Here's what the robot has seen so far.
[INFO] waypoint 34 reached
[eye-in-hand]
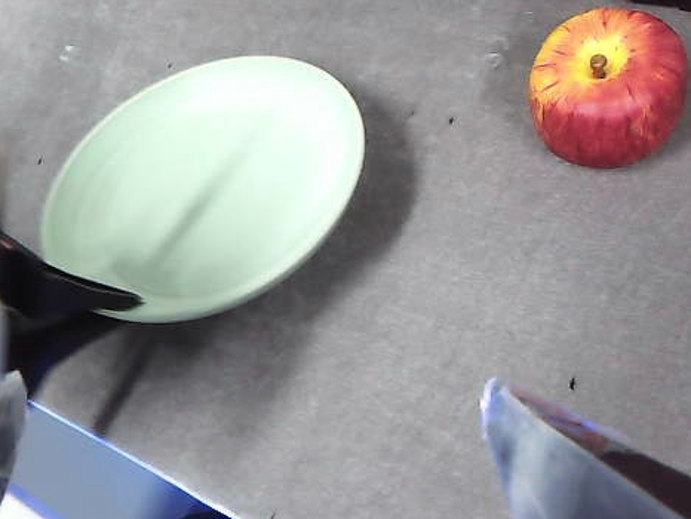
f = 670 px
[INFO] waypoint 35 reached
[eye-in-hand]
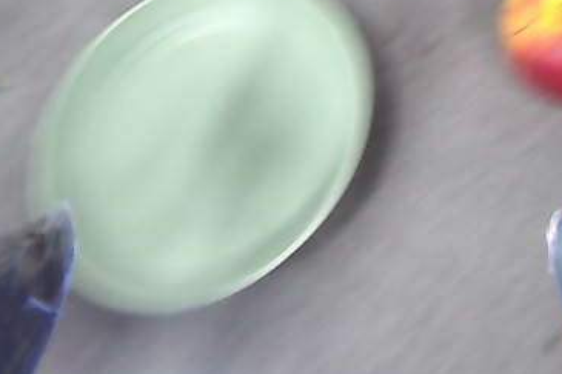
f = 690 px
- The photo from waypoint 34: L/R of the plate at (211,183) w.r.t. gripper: left
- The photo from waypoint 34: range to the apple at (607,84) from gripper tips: 25.7 cm
